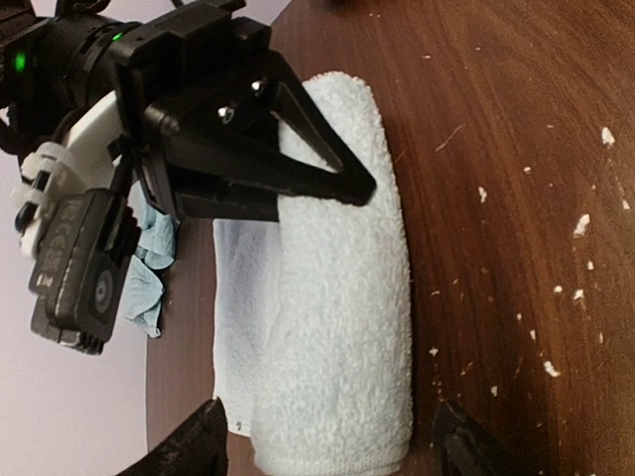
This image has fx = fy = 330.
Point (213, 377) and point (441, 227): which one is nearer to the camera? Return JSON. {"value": "point (441, 227)"}
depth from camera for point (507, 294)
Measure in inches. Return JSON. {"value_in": 4}
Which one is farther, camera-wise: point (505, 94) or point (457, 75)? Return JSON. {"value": "point (457, 75)"}
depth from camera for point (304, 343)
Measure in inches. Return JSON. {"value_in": 4}
